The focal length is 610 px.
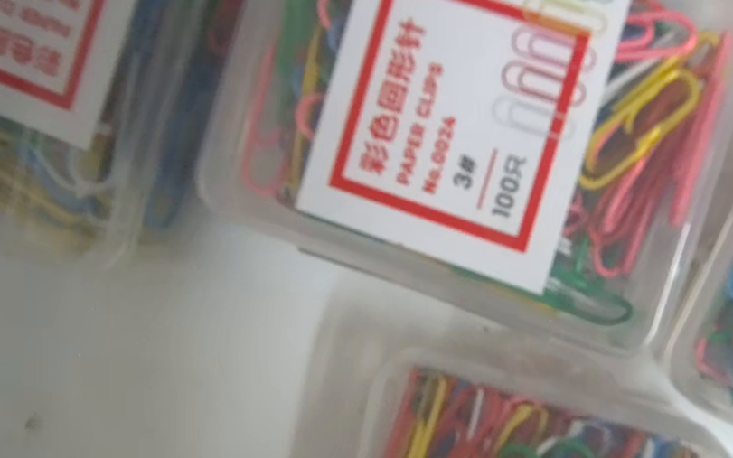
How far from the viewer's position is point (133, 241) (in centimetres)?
10.8

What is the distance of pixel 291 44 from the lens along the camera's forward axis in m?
0.09

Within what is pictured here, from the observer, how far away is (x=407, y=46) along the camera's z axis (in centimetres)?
8.5

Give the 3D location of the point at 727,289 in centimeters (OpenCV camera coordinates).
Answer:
(5.1, 0.8, 7.6)

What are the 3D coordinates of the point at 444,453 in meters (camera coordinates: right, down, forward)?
(0.011, 0.030, 0.084)

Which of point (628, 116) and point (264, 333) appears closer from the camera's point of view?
point (628, 116)

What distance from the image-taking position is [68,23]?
0.326 feet

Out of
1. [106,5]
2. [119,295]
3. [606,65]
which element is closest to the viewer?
[606,65]

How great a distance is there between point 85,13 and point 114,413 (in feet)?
0.22

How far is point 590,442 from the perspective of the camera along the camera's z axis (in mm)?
79

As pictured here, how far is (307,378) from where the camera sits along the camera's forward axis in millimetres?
114

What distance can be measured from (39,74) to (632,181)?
84 mm

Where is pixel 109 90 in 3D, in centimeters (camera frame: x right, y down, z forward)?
(-3.4, -1.8, 9.8)

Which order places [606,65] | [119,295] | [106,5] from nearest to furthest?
[606,65], [106,5], [119,295]

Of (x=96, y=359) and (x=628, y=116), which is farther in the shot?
(x=96, y=359)

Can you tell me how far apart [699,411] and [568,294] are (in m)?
0.04

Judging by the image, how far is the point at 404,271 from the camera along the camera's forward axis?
0.278 ft

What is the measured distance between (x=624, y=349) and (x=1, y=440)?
0.12 m

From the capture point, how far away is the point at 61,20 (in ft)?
0.33

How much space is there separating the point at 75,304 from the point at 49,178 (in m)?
0.03

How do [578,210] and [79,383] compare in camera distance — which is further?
[79,383]

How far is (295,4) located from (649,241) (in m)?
0.06

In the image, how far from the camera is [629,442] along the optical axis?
77 millimetres
